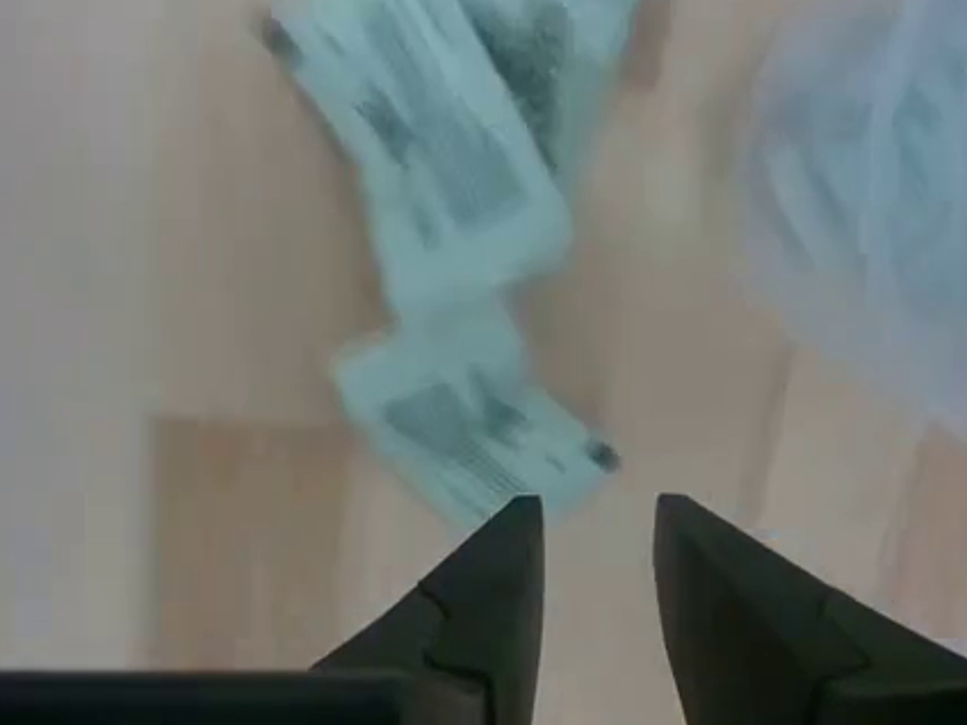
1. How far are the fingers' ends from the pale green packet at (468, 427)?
around 1.9 inches
